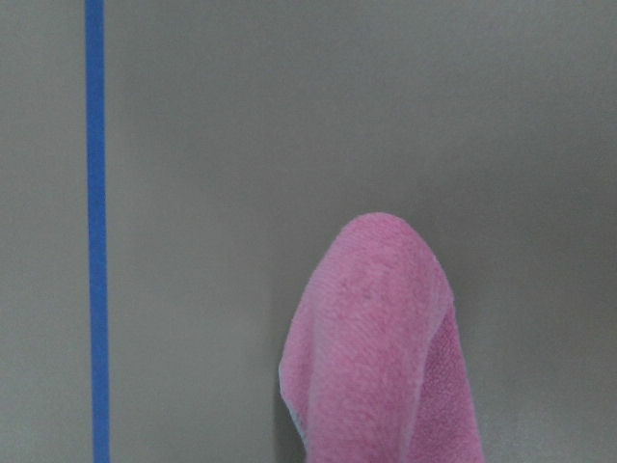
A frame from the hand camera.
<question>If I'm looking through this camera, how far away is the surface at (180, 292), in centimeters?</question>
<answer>Roughly 23.4 centimeters.</answer>
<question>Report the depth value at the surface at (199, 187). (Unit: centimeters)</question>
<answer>Close to 22.6 centimeters.</answer>
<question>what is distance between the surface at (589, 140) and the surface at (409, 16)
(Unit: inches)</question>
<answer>Just about 3.9 inches.</answer>
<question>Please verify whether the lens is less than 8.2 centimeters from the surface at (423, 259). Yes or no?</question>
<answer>No.</answer>
